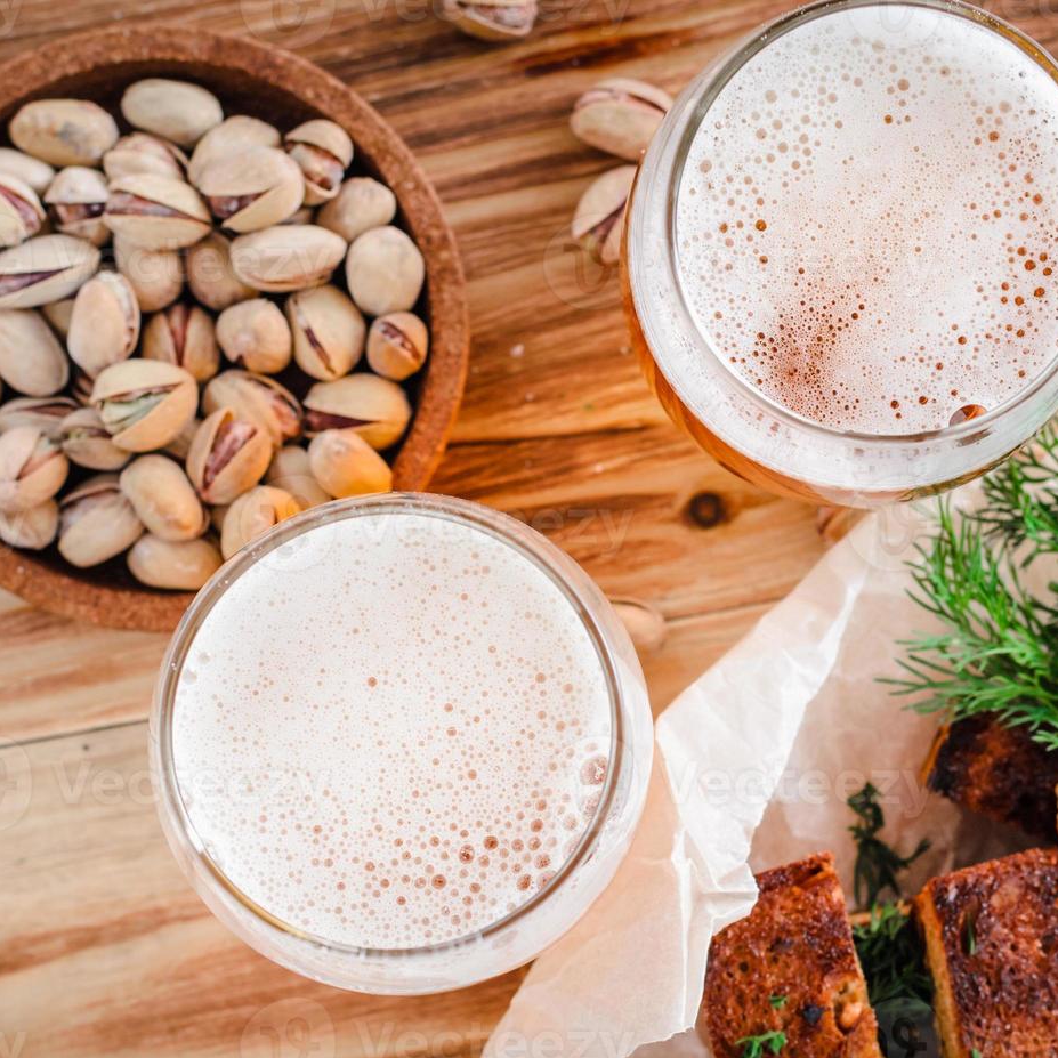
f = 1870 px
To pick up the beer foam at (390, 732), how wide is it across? 7 cm
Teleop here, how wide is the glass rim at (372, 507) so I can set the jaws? 8 cm
